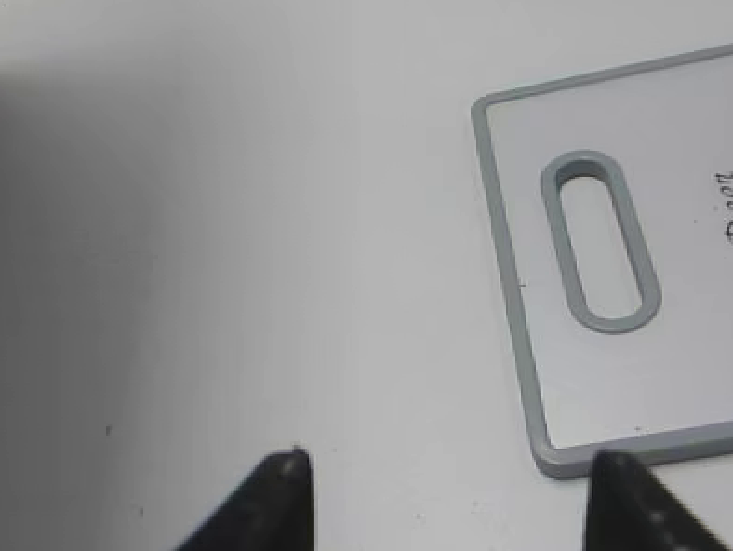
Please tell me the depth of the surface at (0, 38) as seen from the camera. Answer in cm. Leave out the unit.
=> 67
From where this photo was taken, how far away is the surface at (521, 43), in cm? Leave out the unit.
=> 52
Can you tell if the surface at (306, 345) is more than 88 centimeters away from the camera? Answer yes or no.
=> No.
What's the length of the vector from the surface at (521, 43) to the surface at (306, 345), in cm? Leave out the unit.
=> 22
